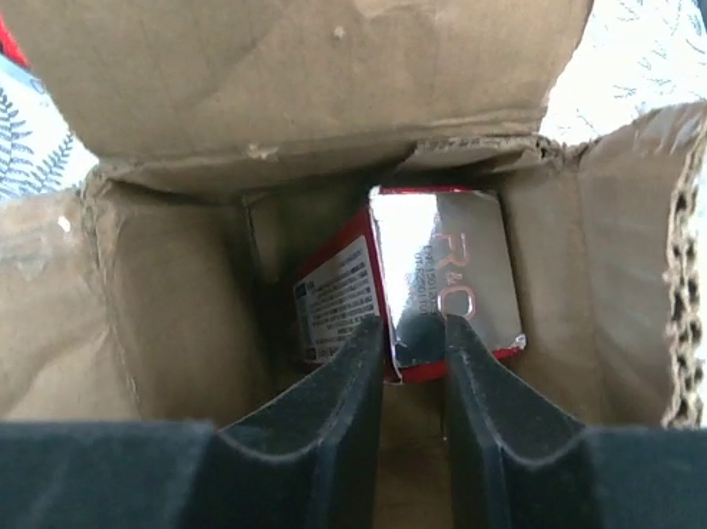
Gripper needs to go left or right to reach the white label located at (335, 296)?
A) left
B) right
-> A
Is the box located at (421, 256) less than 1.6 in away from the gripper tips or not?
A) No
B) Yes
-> B
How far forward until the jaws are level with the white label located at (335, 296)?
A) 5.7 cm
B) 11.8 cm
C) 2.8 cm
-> C
